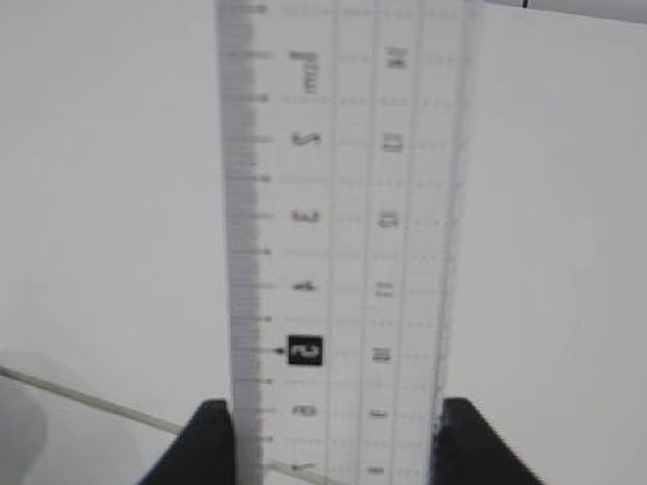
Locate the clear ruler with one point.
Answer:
[343,230]

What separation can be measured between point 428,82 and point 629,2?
72.1 cm

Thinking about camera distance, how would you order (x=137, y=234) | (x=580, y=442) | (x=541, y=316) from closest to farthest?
(x=580, y=442), (x=541, y=316), (x=137, y=234)

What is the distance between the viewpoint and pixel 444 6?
3.45 inches

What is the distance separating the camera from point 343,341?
0.337 ft

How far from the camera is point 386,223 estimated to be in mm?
96

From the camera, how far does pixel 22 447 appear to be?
1.054ft

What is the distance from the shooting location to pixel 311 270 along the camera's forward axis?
99 mm

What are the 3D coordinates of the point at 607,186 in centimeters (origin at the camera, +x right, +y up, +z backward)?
(18.1, 3.6, -48.0)

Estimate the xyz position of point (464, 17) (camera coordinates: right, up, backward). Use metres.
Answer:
(0.016, 0.026, -0.088)

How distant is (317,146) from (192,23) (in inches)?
25.87

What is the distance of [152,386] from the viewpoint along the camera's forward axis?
13.67 inches

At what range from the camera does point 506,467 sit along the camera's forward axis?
3.63 inches

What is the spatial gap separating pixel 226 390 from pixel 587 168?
0.293m

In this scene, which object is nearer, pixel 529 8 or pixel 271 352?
pixel 271 352

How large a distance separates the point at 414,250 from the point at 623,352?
0.299 meters

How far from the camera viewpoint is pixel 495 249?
427 mm

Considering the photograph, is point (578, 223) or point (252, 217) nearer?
point (252, 217)
